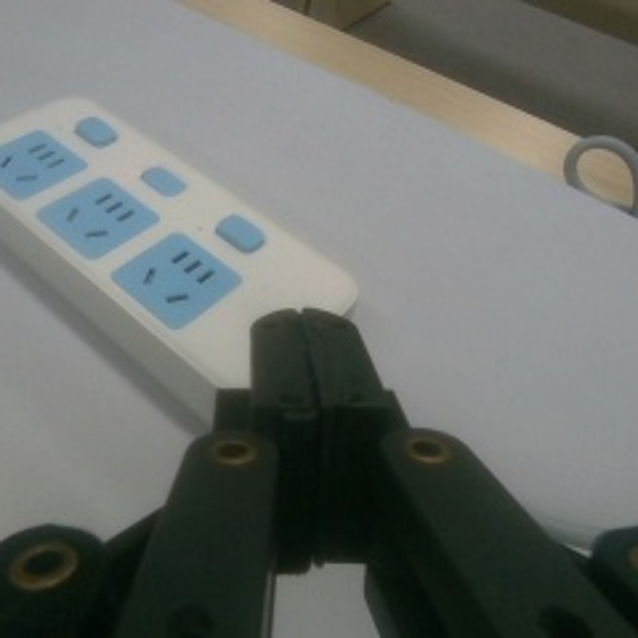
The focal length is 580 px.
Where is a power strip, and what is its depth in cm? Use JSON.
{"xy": [158, 253], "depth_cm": 20.8}
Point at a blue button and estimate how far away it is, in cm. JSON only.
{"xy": [237, 232], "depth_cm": 21.7}
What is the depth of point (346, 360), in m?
0.094
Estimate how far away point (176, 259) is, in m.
0.208
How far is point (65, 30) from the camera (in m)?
0.357
